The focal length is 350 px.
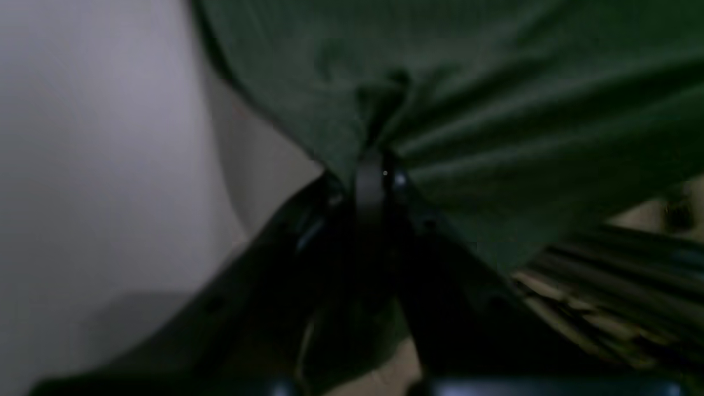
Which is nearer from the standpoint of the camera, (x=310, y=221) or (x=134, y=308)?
(x=310, y=221)

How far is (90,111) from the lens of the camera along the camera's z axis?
0.14m

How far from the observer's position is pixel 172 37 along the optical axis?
0.452 ft

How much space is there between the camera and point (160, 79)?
13.9cm

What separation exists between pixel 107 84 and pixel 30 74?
0.03m

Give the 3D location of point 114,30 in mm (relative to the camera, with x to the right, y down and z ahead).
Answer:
(-92, -65, 134)

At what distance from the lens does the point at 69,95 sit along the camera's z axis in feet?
0.44

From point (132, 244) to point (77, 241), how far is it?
0.02 m

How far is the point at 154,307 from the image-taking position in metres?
0.15

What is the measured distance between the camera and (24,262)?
14.1 cm

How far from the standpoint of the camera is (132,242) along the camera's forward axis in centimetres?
14.7

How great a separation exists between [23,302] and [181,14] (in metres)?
0.13

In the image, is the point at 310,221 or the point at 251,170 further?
the point at 251,170

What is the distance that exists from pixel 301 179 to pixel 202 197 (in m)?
0.04

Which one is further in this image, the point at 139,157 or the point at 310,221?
the point at 139,157

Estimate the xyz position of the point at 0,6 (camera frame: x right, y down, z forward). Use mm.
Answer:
(-130, -71, 126)

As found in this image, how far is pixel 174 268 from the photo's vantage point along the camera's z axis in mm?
152

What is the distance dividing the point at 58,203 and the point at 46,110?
0.04m

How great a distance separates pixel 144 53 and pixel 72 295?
0.340ft

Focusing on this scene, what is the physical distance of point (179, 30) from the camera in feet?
0.45

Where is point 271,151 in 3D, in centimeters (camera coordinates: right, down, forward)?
(-3.5, -2.0, 15.1)
